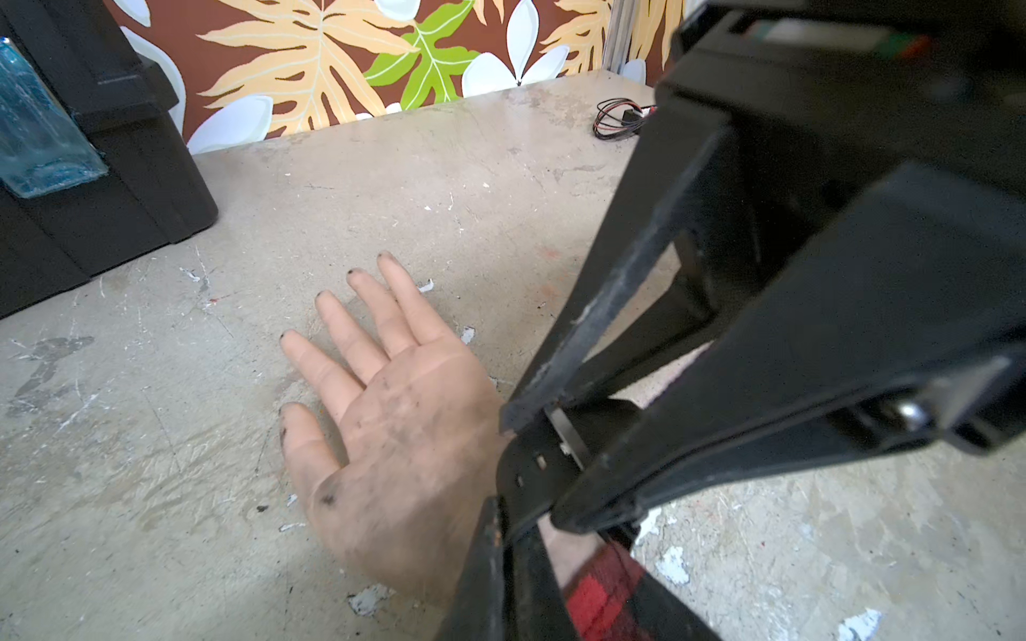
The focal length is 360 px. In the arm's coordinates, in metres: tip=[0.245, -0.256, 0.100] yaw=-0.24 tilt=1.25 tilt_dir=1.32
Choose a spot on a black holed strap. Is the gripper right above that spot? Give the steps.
Black holed strap: pixel (533, 466)
Going straight down, the gripper lands at: (509, 517)
Error right in the image ≈ 0.006 m
Error up in the image ≈ 0.007 m
Image right, in the arm's axes = (cos(yaw), sin(yaw)) = (cos(-0.24), sin(-0.24)) = (0.971, -0.238)
Image up, in the arm's axes = (-sin(yaw), cos(yaw)) = (0.238, 0.971)
Move = error right · image right + error up · image up = 0.006 · (0.971, -0.238) + 0.007 · (0.238, 0.971) = (0.007, 0.005) m
New position = tip + move = (0.245, -0.256) + (0.007, 0.005) = (0.252, -0.251) m
Distance to move = √(0.007² + 0.005²) = 0.009 m
Lined up (within 0.02 m)? 0.009 < 0.02, so yes
